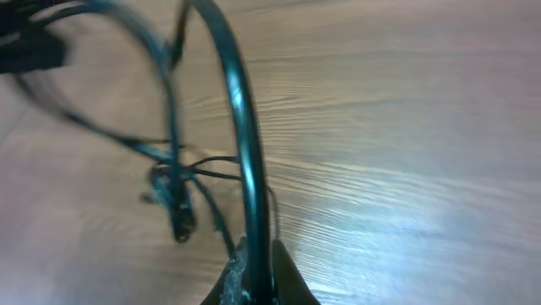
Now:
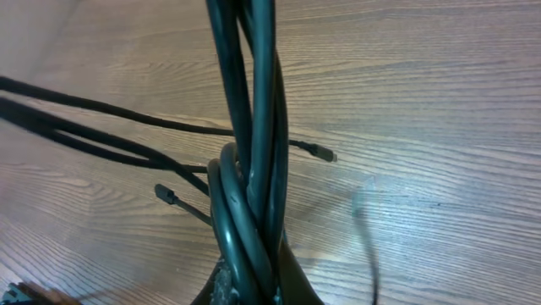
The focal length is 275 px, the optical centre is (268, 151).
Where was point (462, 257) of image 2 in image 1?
[449, 286]
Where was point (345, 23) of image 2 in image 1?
[331, 62]
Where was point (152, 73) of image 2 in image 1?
[148, 105]
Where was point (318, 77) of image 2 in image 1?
[307, 111]
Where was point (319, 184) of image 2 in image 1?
[309, 214]
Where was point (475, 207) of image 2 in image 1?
[458, 236]
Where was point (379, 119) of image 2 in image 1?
[366, 151]
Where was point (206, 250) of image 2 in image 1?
[198, 282]
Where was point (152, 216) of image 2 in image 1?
[144, 247]
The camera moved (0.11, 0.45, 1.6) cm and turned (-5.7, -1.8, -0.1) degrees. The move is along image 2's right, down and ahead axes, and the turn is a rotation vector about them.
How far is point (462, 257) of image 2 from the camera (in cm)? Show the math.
Match in image 1: (449, 286)
Lens distortion: small
Corrected for the turn = (449, 286) rotated by (5.7, 1.8, 0.1) degrees = (453, 256)
Parallax in x = 453 - 462 = -9 px, too small to triangulate
Depth by eye ~ 28.5 cm
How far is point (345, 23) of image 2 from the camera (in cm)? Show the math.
Match in image 1: (331, 62)
Lens distortion: small
Corrected for the turn = (331, 62) rotated by (5.7, 1.8, 0.1) degrees = (343, 30)
Parallax in y = 30 - 23 = 7 px, too small to triangulate
Depth by eye ~ 45.7 cm
